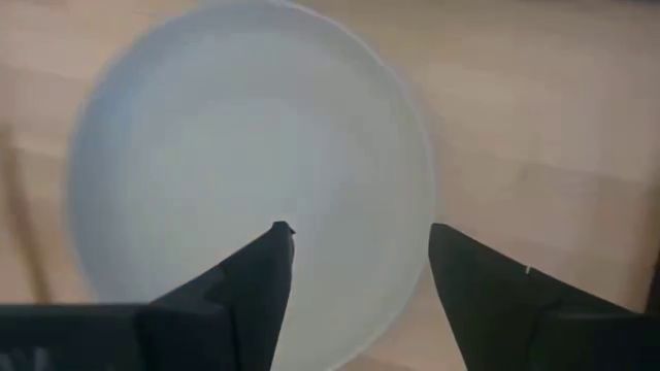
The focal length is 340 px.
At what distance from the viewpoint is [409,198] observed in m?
0.199

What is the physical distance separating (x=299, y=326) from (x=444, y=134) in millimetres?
149

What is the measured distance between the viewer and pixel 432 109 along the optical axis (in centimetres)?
19.5

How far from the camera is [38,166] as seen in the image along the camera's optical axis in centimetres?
24.5

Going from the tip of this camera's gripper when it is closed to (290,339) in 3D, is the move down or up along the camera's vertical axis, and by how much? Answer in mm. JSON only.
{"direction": "down", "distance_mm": 81}

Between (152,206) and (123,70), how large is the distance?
9.7 centimetres

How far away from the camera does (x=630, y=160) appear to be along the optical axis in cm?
17.8

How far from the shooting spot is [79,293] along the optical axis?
0.241 metres

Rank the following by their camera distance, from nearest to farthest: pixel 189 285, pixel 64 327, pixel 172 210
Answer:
1. pixel 64 327
2. pixel 189 285
3. pixel 172 210

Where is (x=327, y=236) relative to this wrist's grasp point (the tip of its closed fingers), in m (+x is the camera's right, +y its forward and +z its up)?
(-0.012, 0.099, -0.013)

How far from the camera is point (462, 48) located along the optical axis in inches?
7.52

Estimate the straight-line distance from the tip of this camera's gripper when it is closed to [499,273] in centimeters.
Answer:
4.6

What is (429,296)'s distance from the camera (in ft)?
0.651

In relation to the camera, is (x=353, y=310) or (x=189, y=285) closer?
(x=189, y=285)

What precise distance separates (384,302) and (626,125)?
0.166 metres

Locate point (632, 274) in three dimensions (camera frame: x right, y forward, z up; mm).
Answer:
(164, 179, -48)

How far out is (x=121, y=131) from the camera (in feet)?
0.761

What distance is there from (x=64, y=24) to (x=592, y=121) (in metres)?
0.350

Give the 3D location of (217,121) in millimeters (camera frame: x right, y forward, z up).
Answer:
(-74, 219, 43)

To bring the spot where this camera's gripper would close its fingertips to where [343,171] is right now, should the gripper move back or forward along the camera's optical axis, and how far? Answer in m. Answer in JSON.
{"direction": "forward", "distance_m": 0.096}

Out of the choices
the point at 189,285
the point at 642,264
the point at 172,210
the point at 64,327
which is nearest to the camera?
the point at 64,327

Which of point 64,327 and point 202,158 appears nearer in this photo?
point 64,327

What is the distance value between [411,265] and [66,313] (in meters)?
0.186

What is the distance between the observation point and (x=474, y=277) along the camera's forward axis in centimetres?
7.8

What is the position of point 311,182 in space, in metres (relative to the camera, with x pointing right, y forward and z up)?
(-0.011, 0.209, 0.002)

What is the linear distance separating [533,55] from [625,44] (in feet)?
0.147
